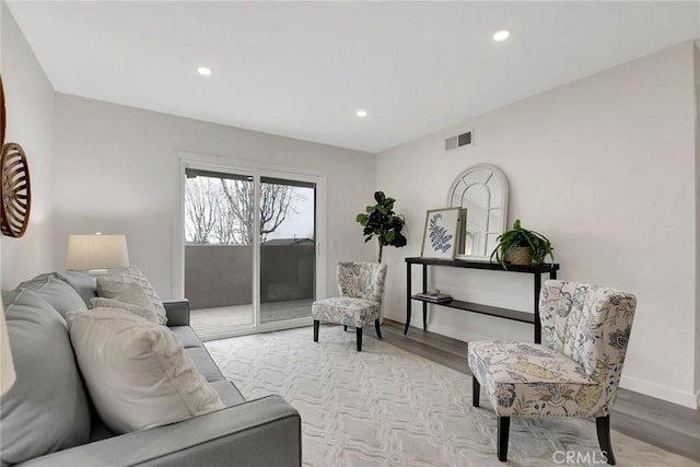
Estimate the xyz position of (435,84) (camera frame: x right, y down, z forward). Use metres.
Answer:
(0.75, -1.29, 2.79)

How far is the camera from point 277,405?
1.01m

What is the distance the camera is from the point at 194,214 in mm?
3705

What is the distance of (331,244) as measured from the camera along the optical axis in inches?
178

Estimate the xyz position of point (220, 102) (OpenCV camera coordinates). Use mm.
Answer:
(-1262, -1278, 3129)

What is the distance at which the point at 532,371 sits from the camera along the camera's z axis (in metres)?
1.67

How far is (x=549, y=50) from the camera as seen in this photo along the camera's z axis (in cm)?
229

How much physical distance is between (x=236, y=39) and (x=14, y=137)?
58.2 inches

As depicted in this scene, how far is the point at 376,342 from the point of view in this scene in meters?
3.58

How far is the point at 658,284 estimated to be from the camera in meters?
2.31

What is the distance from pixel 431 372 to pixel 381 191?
2594mm

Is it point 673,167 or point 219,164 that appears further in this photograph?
point 219,164

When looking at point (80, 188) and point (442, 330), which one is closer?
point (80, 188)

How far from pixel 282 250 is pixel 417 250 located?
1776 millimetres

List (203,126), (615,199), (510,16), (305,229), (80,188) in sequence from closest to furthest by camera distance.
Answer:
(510,16) → (615,199) → (80,188) → (203,126) → (305,229)

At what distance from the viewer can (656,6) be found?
1.86 m

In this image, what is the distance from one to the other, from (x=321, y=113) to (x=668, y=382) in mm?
3625

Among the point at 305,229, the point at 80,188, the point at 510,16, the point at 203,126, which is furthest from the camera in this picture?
the point at 305,229

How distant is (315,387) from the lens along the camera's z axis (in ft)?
8.20

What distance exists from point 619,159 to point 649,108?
1.25 feet

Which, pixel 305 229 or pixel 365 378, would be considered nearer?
pixel 365 378

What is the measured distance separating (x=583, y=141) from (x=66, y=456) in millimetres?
3527

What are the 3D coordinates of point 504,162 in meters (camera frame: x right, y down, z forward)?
(1.58, -0.72, 3.27)
